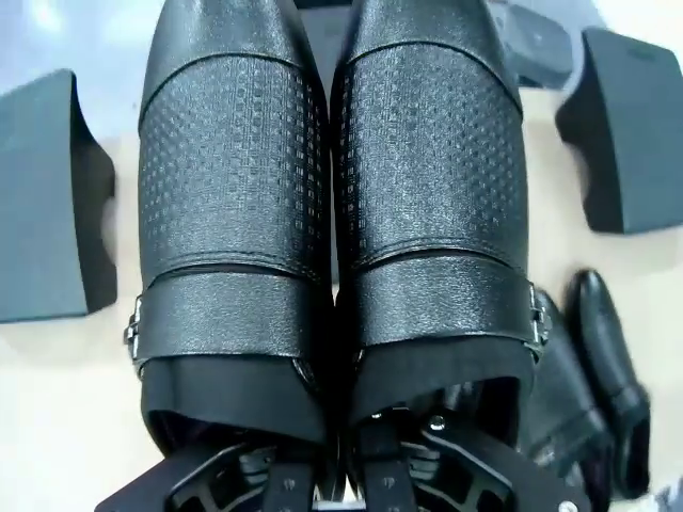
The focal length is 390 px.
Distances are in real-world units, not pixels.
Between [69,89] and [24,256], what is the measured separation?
0.17m

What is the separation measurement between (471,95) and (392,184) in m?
0.04

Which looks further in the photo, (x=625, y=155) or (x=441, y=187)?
(x=625, y=155)

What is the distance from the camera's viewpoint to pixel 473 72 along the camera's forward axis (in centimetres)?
11.3

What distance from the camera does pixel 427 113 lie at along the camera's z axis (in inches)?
4.37

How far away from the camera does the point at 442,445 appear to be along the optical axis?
0.305 ft

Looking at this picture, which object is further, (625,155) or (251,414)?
(625,155)

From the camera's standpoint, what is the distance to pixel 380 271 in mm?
107

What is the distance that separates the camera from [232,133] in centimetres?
11.0

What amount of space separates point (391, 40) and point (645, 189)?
16.23 inches

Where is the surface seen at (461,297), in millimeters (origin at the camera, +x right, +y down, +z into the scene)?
(32, 9, 99)

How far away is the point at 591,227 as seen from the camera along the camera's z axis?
0.41 meters

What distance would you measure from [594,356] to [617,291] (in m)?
0.13

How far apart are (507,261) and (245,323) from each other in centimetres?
7.7

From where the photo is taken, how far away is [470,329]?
0.319 feet

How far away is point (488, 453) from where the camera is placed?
8.7cm

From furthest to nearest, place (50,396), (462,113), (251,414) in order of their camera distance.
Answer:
1. (50,396)
2. (462,113)
3. (251,414)

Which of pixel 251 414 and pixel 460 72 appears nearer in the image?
pixel 251 414

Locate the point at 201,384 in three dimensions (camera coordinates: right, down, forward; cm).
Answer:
(-3.5, 3.1, 9.0)

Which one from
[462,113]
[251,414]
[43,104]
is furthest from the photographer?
[43,104]

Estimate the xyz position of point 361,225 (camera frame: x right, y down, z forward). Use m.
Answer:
(0.006, -0.011, 0.115)

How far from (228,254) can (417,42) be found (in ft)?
0.30

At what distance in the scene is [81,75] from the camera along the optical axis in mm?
1197
